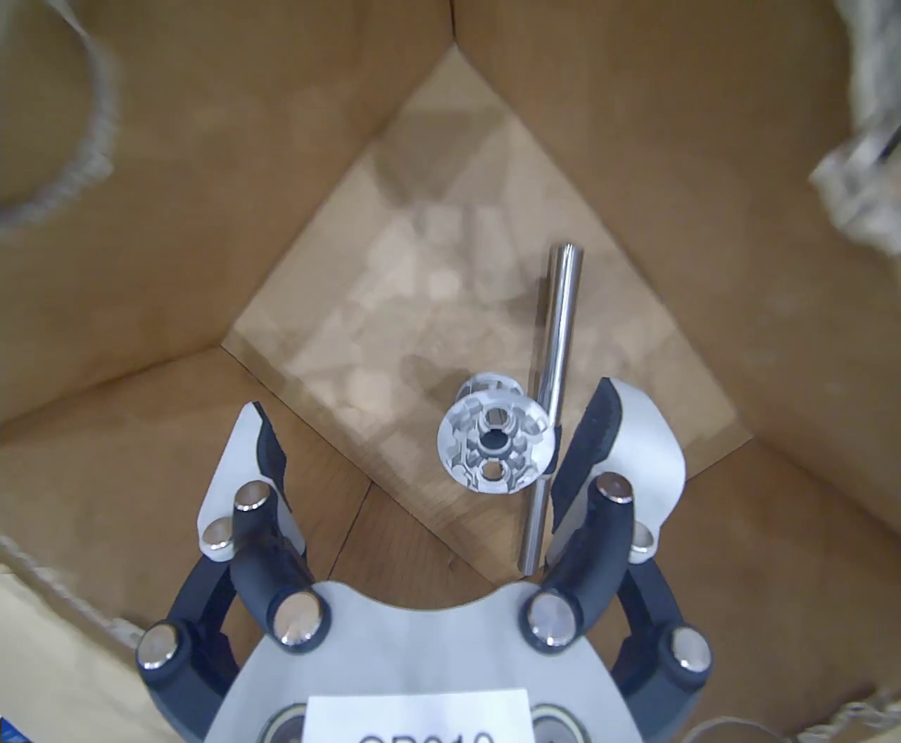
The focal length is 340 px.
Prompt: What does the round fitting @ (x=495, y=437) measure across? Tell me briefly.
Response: 5.9 cm, roughly.

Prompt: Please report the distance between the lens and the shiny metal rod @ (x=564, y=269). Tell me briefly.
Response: About 19.2 cm from the camera.

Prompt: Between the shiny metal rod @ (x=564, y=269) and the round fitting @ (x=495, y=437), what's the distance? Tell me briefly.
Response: My estimate is 10.3 cm.

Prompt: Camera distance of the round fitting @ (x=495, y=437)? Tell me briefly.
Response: Around 18.2 cm.

